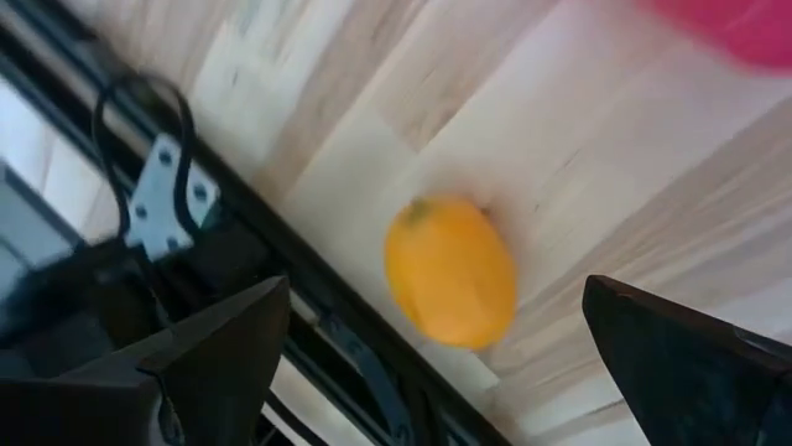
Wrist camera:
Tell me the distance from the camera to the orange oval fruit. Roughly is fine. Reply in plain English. Roughly 177 millimeters.
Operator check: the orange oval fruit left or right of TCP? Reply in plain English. Right, that's it.
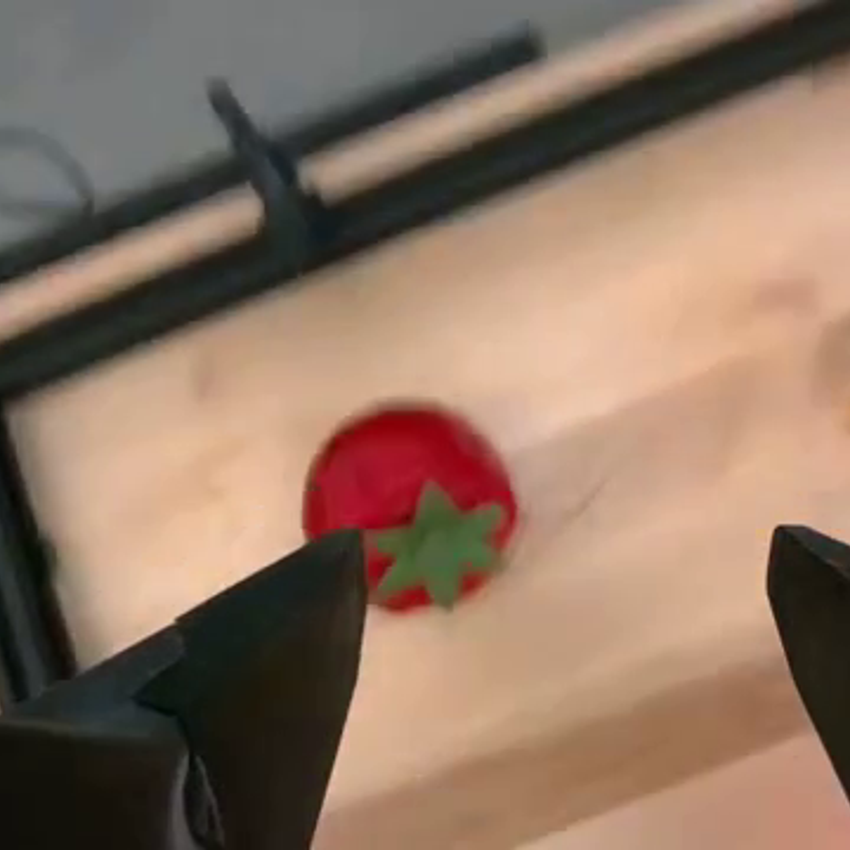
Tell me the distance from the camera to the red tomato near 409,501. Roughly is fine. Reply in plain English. Roughly 225 millimeters.
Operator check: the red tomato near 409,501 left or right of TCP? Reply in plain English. Left, that's it.
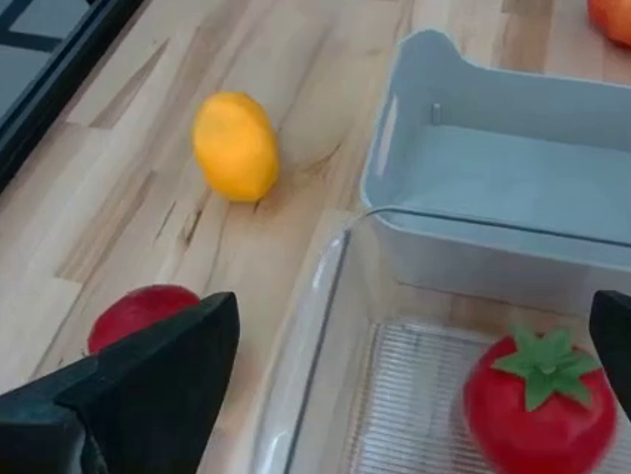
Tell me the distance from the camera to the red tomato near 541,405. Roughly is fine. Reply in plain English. Roughly 200 millimeters.
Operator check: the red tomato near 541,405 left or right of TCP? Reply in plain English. Right, that's it.
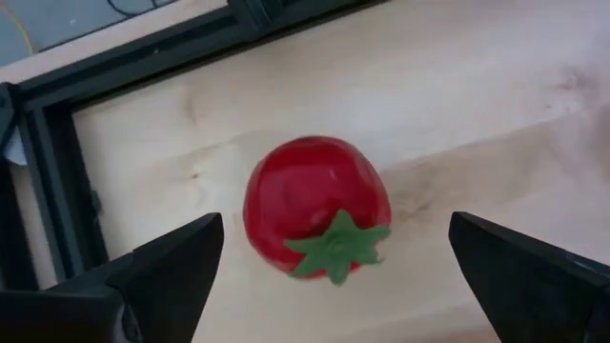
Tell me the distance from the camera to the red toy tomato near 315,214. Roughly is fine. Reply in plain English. Roughly 124 millimeters.
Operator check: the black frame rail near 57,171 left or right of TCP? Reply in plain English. Left, that's it.
